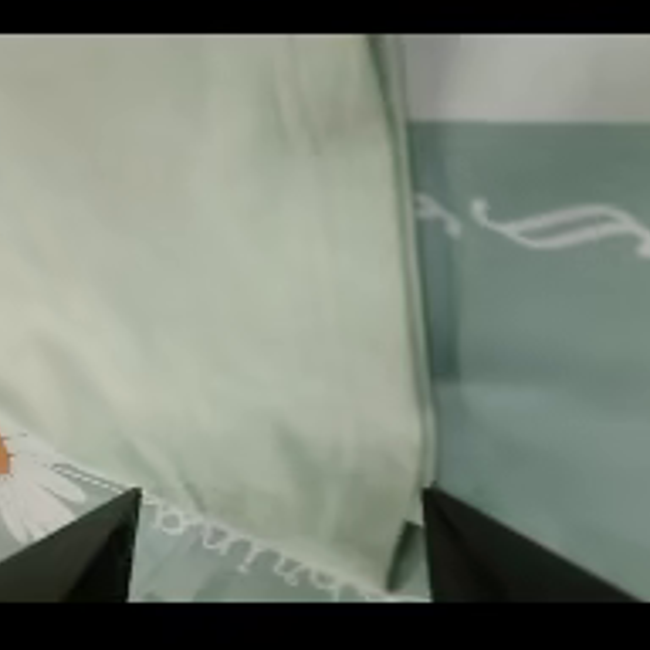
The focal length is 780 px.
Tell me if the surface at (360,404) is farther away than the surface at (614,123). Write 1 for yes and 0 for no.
1
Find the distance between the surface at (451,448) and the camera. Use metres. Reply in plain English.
Close to 0.196 m.
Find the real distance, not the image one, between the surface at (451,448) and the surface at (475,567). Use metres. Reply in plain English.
I'd say 0.041 m.
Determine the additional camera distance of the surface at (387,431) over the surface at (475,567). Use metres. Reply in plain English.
I'd say 0.044 m.
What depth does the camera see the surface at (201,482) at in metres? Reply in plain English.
About 0.263 m from the camera.
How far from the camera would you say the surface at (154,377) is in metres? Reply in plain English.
The camera is 0.245 m from the surface at (154,377).
